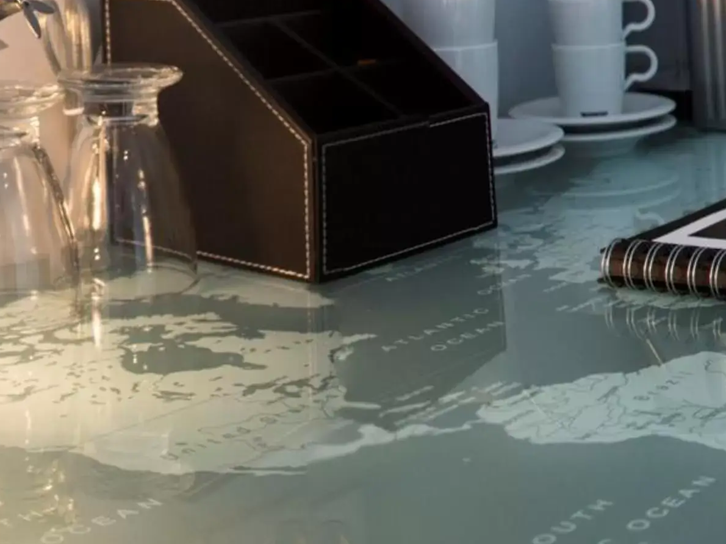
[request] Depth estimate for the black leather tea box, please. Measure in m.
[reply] The black leather tea box appears at a camera distance of 1.47 m.
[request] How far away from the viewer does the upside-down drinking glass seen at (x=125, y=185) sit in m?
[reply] Relative to the camera, the upside-down drinking glass seen at (x=125, y=185) sits at a depth of 1.38 m.
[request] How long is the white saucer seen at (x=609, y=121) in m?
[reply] Tip to tip, the white saucer seen at (x=609, y=121) measures about 0.11 m.
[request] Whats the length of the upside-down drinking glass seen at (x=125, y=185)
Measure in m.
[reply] Measured end to end, the upside-down drinking glass seen at (x=125, y=185) is approximately 0.13 m.
